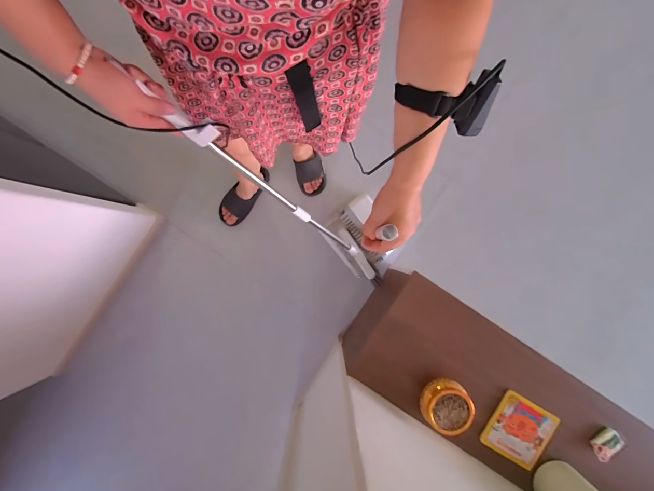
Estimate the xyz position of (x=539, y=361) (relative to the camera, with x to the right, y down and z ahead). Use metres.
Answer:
(0.626, 0.342, 0.923)

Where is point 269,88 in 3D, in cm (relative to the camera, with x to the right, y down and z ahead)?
(-7.7, -21.2, 42.1)

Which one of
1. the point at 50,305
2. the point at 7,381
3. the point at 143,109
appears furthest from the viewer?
the point at 50,305

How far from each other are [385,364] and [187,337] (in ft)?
4.099

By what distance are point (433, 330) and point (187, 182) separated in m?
1.500

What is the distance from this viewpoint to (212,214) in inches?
66.26

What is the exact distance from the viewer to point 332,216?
126.0 centimetres

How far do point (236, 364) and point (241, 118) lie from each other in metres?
1.725

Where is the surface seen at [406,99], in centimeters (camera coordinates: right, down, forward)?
(9.4, -17.1, 36.7)

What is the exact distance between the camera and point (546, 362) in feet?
3.097

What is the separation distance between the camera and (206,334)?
1.828m

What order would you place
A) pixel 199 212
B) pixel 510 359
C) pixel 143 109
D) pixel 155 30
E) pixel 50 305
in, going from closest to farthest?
pixel 155 30
pixel 143 109
pixel 510 359
pixel 50 305
pixel 199 212

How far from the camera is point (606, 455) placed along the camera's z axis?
951 millimetres

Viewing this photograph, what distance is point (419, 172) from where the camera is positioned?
1.314ft

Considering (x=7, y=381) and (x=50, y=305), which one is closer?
(x=7, y=381)

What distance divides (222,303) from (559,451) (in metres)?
1.641

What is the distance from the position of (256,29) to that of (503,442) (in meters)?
1.213

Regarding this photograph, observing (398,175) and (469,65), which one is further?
(398,175)

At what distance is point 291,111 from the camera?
51.2 cm

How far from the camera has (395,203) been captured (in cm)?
42.6

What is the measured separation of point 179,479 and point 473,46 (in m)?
2.073

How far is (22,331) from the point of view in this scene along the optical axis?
117.5 cm
